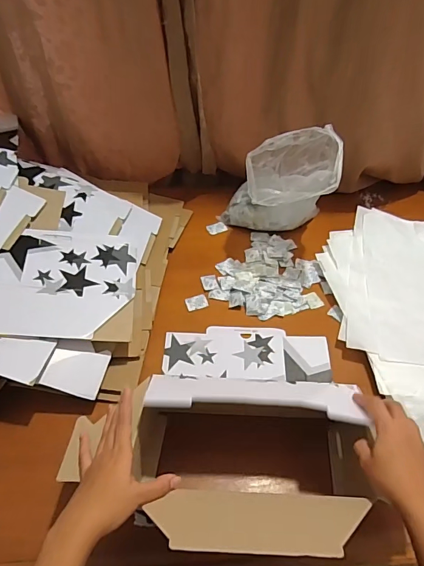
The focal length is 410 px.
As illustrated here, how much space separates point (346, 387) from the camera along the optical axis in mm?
544

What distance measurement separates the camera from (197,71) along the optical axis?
0.723 meters

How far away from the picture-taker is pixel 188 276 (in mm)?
796

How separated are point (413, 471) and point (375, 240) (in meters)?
0.527

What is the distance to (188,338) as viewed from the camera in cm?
71.3

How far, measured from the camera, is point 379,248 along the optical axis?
831mm

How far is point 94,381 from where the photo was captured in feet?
2.021

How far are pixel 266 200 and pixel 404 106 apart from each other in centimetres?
30.8

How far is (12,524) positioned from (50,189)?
556 millimetres

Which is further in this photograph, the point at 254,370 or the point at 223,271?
the point at 223,271

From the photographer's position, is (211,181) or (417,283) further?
(211,181)

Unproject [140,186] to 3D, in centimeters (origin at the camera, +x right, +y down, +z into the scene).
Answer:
(-16.6, -22.4, 94.7)

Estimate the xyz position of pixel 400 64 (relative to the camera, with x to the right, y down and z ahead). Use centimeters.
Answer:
(31.8, -36.9, 68.9)

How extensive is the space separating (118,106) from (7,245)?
35.1 cm

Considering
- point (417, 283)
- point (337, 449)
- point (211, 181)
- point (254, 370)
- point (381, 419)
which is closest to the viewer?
point (381, 419)

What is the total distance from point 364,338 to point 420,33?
50.8 cm

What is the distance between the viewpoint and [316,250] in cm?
84.1

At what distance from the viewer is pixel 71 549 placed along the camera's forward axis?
14.39 inches

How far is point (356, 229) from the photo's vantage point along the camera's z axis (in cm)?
84.9

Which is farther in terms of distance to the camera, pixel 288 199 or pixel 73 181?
pixel 73 181

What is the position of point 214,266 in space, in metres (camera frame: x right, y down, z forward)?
(0.005, -0.032, 0.819)

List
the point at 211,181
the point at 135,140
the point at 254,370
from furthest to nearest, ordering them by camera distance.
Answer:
the point at 211,181
the point at 135,140
the point at 254,370

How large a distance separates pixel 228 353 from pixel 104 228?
32.6 cm
